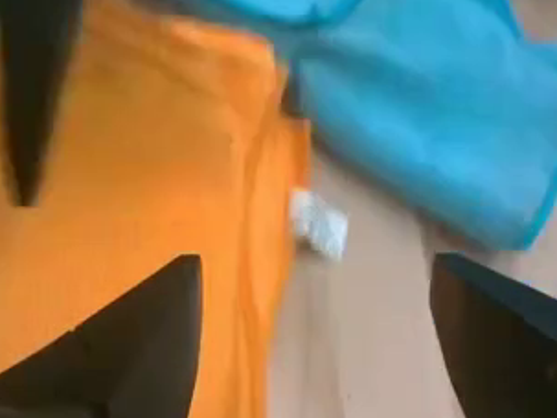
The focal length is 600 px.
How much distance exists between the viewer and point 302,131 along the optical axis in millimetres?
254

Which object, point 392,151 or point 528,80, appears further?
point 528,80

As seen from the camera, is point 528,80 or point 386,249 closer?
point 386,249

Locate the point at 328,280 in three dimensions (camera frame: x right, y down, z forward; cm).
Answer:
(1.9, 2.8, 23.7)

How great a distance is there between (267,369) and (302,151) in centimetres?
9.0

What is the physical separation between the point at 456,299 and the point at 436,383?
0.479ft

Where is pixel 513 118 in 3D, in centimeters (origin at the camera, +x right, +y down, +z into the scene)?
(10.8, -4.1, 27.4)

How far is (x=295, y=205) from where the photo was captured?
23.5 centimetres

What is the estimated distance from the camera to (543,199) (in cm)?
25.5

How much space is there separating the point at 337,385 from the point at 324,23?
0.150 m

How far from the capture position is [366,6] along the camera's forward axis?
0.910 feet

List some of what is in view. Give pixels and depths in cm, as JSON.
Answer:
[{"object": "light blue towel", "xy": [407, 23], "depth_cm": 27.4}]

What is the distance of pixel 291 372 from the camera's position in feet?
0.712

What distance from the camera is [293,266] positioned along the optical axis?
0.772 feet

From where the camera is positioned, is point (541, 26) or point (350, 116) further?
point (541, 26)

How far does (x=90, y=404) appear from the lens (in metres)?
0.057

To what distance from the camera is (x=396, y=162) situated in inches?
9.86

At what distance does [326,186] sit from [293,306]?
0.184 ft
